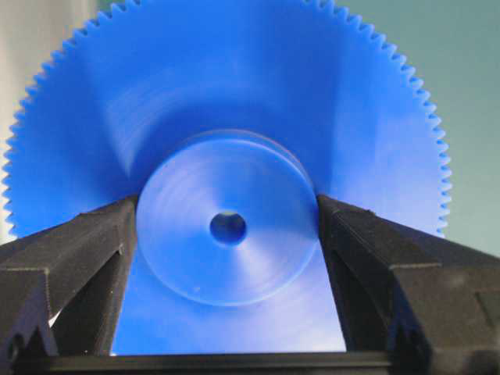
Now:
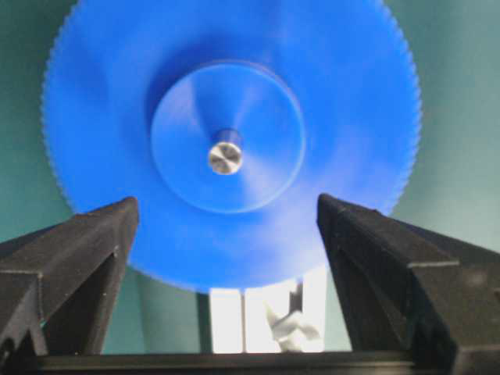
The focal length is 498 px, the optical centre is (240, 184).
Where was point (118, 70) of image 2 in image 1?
out of view
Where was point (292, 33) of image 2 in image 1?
out of view
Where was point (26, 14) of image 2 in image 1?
out of view
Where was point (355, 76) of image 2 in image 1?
out of view
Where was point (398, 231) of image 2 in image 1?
on the gripper
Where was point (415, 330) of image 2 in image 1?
on the gripper
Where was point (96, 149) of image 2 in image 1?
out of view
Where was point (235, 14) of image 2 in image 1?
out of view
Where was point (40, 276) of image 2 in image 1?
on the gripper
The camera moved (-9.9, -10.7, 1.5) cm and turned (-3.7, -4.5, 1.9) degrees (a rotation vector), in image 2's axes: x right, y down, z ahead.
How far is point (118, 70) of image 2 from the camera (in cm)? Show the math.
In image 1: out of view, so can't triangulate
Estimated depth ~ 19.3 cm
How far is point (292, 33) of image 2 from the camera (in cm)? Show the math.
In image 1: out of view, so can't triangulate
Estimated depth ~ 18.6 cm
